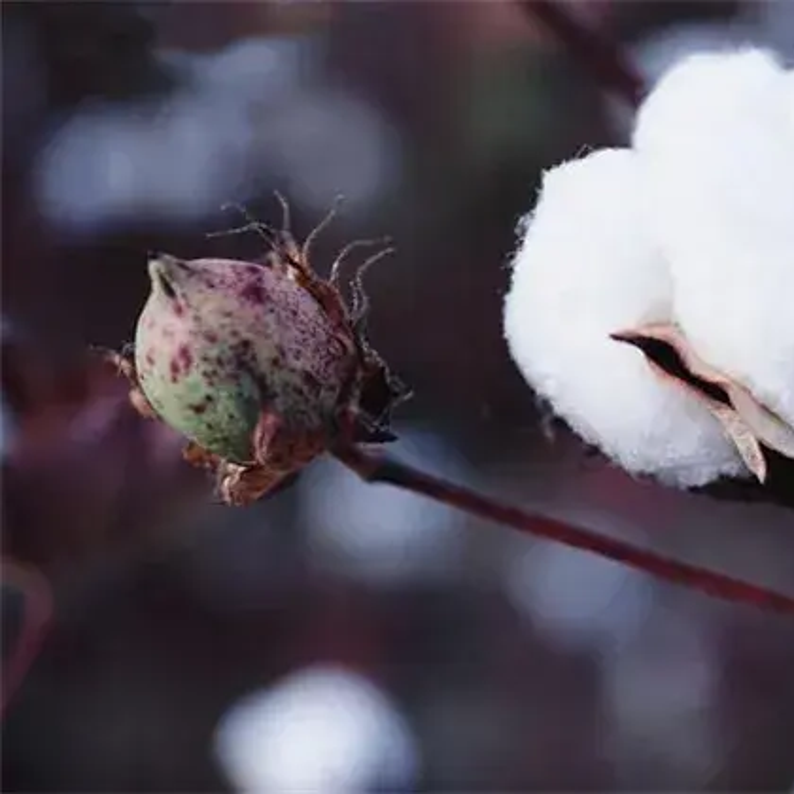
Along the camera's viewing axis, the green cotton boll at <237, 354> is 37 centimeters out.
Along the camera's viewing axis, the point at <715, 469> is 39 centimeters out.
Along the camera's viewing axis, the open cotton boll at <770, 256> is 38 centimeters out.
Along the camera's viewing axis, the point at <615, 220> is 39 centimeters out.
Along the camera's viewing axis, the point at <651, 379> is 39 centimeters out.
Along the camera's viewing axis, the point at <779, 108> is 40 centimeters out.
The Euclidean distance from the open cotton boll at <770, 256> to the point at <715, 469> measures 4 centimeters.
